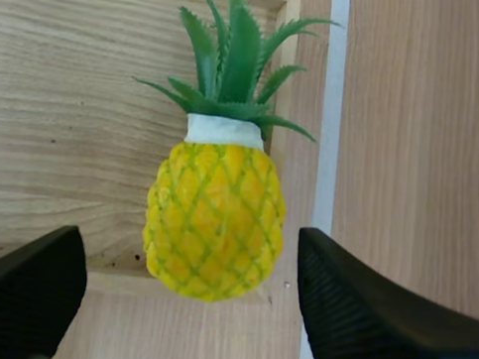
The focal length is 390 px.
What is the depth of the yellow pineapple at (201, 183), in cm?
15.0
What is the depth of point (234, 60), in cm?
15.0
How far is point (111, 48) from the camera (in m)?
0.191
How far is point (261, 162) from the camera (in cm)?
15.4
